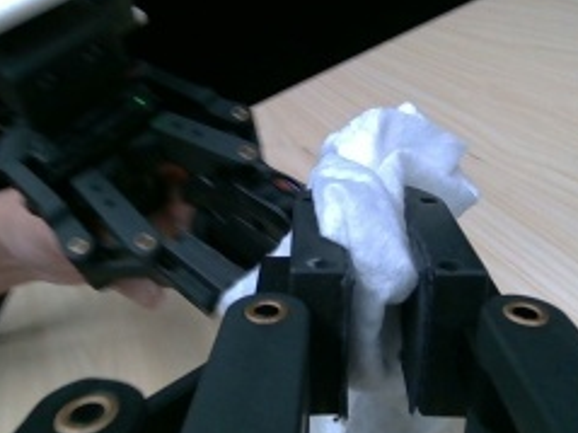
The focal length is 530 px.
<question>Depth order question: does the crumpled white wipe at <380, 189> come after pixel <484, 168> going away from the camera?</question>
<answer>No</answer>
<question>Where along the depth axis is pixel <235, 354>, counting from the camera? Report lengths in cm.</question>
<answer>About 6.1cm from the camera.</answer>
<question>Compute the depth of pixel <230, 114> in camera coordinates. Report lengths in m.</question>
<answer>Approximately 0.201m.</answer>
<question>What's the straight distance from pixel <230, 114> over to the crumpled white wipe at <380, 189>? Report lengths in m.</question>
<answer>approx 0.124m</answer>
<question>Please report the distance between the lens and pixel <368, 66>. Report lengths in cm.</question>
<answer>51.4cm.</answer>
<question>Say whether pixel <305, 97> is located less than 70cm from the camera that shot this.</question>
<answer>Yes</answer>
